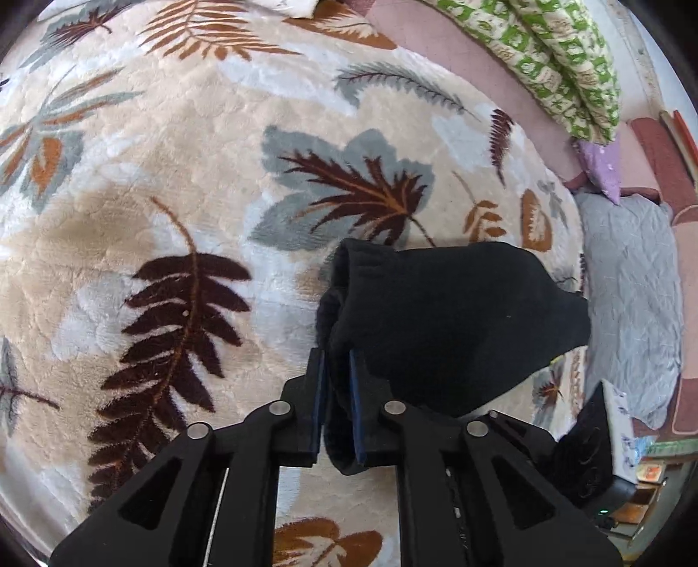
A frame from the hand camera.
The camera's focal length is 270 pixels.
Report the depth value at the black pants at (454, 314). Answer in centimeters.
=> 18.7 centimeters
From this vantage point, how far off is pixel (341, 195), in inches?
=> 6.8 inches
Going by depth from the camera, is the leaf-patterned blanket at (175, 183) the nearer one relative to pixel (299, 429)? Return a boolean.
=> false
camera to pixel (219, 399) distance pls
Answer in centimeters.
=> 11.7 centimeters
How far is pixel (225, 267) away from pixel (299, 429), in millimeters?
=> 89 millimeters
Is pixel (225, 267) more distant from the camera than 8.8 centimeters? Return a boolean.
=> true
